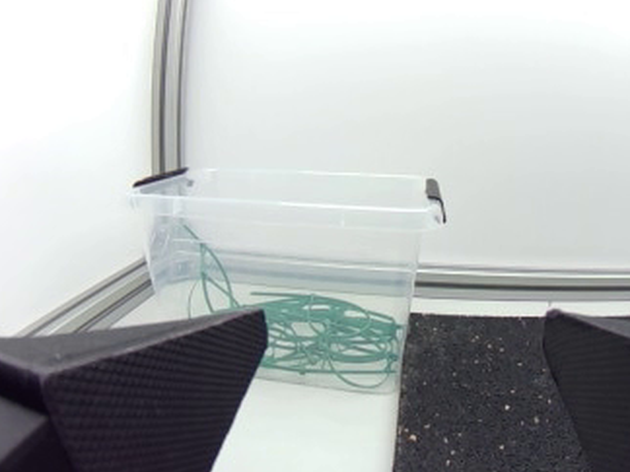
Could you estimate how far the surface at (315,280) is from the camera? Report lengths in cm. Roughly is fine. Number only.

35

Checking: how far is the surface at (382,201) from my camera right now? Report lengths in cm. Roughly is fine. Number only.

49

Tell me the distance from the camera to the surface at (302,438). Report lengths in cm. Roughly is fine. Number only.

33

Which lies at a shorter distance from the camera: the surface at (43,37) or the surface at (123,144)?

surface at (43,37)

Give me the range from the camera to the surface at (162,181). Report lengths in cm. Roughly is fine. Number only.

44

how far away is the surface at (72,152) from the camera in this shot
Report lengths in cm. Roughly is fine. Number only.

47

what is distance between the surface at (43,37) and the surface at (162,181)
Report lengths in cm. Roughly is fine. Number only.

22

